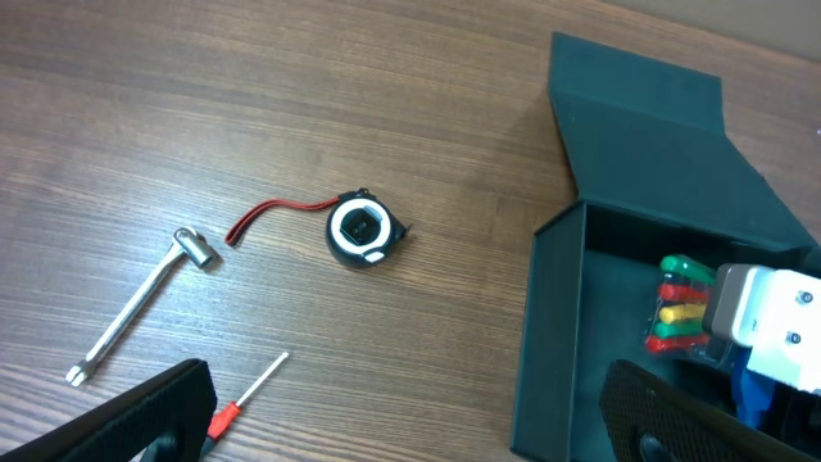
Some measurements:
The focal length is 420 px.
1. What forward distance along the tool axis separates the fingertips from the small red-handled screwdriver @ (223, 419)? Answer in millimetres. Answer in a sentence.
Counting only the direction the gripper points, the small red-handled screwdriver @ (223, 419) is ahead of the jaw tips by 129 mm.
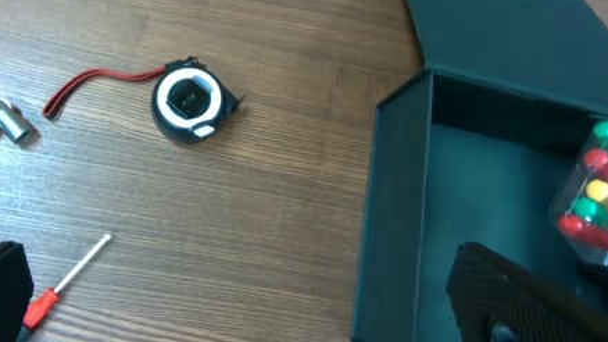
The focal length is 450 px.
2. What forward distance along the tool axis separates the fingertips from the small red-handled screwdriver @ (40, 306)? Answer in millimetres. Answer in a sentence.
Counting only the direction the gripper points, the small red-handled screwdriver @ (40, 306) is ahead of the jaw tips by 129 mm.
